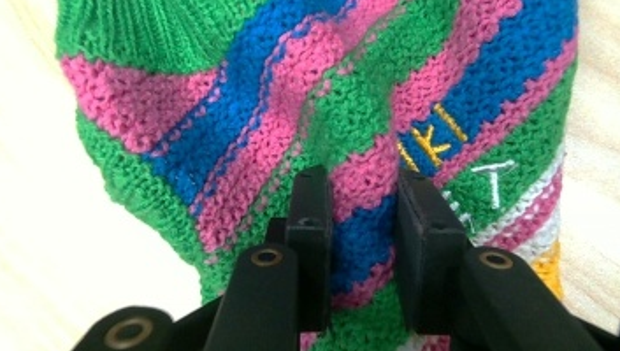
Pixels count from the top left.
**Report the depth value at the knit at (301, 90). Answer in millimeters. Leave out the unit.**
93

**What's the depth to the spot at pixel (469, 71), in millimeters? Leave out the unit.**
90

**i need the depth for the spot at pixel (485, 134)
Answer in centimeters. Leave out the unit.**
8.8

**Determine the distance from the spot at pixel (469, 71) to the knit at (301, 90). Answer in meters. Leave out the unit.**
0.041

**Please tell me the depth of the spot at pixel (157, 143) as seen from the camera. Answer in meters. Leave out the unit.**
0.096

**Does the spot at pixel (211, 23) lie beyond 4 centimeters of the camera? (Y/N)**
Y

